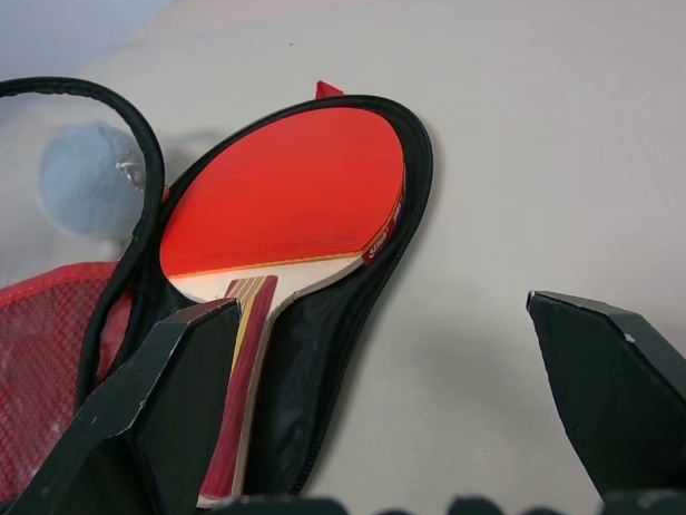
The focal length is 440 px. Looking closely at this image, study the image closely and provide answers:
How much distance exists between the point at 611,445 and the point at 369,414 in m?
0.109

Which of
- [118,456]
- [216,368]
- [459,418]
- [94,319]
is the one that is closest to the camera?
[118,456]

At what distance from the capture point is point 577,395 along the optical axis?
83 mm

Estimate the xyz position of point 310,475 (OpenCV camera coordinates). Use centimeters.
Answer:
(-1.2, 8.2, 16.3)

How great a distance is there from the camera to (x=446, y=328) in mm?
183

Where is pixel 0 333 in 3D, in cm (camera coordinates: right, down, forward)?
(-18.2, 4.1, 22.7)

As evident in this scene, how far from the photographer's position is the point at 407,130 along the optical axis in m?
0.250

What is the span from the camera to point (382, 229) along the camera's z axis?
0.200m

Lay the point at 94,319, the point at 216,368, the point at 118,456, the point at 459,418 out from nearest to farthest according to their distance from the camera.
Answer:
the point at 118,456 → the point at 216,368 → the point at 459,418 → the point at 94,319

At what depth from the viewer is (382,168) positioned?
22.6 cm

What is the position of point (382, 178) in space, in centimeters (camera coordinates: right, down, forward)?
(2.0, -3.9, 22.1)

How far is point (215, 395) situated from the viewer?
84 millimetres

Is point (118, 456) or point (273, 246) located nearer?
point (118, 456)

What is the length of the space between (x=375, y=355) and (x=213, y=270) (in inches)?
3.81

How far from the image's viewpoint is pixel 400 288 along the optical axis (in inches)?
8.02

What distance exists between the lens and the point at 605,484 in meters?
0.075

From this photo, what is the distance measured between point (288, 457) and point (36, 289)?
0.566ft

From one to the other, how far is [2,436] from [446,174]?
10.24 inches

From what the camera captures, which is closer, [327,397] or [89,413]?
[89,413]

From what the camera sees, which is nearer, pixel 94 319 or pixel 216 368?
pixel 216 368

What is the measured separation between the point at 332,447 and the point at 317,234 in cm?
9.6

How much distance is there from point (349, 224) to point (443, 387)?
0.279ft

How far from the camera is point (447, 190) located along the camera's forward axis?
23.5 centimetres
